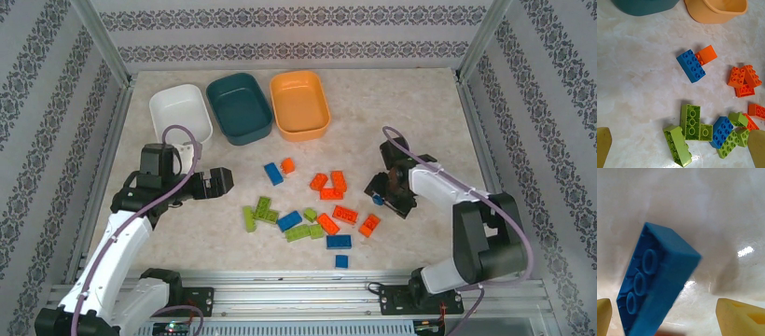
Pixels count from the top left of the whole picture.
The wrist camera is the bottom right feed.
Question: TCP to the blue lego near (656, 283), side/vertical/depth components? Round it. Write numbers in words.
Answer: Zero centimetres to the left, three centimetres up, two centimetres back.

